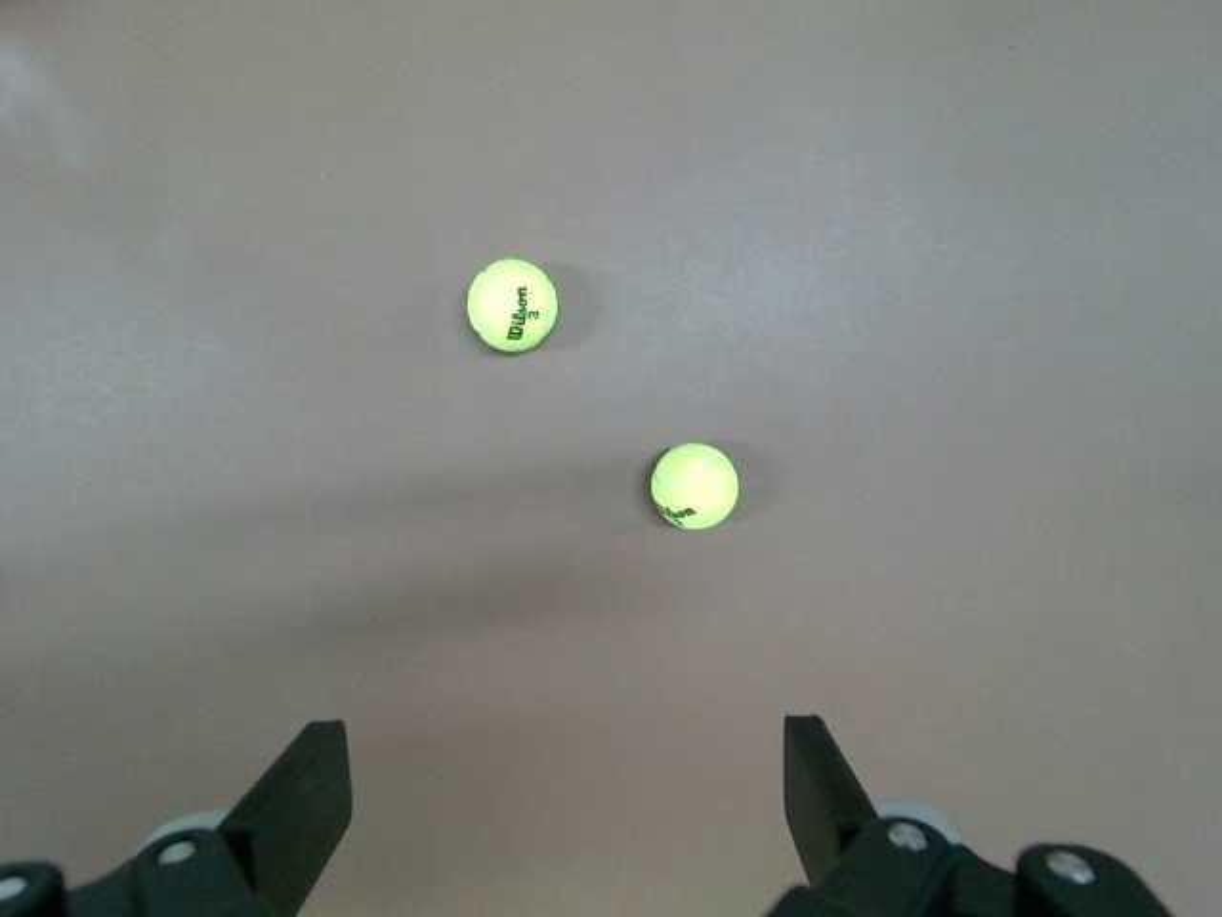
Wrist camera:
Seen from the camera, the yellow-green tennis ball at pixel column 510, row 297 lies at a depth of 21 inches.
